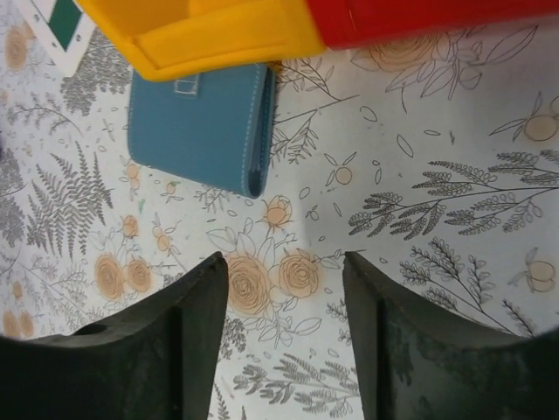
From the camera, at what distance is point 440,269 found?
17.9cm

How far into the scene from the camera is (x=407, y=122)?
0.591 ft

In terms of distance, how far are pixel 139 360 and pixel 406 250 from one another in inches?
6.00

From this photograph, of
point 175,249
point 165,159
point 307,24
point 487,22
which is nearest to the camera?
point 487,22

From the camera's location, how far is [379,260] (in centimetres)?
19.5

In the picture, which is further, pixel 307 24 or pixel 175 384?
pixel 307 24

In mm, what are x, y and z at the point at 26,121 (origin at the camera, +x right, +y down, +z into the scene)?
(-243, -85, 366)

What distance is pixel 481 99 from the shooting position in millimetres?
162

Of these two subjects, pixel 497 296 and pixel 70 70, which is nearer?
pixel 497 296

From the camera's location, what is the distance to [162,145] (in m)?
0.24

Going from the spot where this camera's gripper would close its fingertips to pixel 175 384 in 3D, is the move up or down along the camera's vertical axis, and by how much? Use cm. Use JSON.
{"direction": "down", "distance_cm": 1.7}

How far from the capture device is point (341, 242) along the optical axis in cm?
20.6

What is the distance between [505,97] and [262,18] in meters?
0.11

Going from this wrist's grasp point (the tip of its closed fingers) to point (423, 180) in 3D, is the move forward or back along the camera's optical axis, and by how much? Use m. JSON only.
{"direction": "forward", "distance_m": 0.030}

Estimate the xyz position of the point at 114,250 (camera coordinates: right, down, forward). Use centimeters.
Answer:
(-13.6, 3.4, 31.4)

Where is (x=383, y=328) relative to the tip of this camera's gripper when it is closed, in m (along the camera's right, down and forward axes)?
(0.021, 0.007, -0.065)

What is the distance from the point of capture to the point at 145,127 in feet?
0.80

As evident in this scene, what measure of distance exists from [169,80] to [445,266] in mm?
184

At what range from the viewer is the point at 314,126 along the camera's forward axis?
0.676ft

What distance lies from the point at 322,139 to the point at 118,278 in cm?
21.6

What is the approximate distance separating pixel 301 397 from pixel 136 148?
19.1 cm

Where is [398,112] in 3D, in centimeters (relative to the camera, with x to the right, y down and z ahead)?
(5.8, -4.7, 18.2)

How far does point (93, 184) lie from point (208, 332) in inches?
10.08

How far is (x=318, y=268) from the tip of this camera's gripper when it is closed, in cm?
7.0

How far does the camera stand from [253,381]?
250mm

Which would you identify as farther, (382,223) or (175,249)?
(175,249)

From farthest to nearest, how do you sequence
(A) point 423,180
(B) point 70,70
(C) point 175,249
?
(B) point 70,70 > (C) point 175,249 > (A) point 423,180
